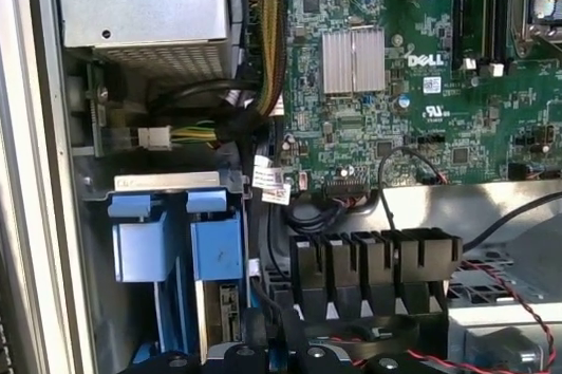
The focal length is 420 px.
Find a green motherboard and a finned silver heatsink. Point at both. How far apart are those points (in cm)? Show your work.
Green motherboard: at (486, 126), depth ≈ 31.1 cm
Finned silver heatsink: at (352, 54), depth ≈ 29.4 cm
Gap across the image ≈ 11.7 cm
Depth gap = 31.1 - 29.4 = 1.7 cm
Total distance = √(gap across the image² + depth gap²) = √(11.7² + 1.7²) = 11.8 cm
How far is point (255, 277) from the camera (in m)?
0.239
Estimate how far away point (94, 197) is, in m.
0.178
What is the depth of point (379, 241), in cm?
25.2
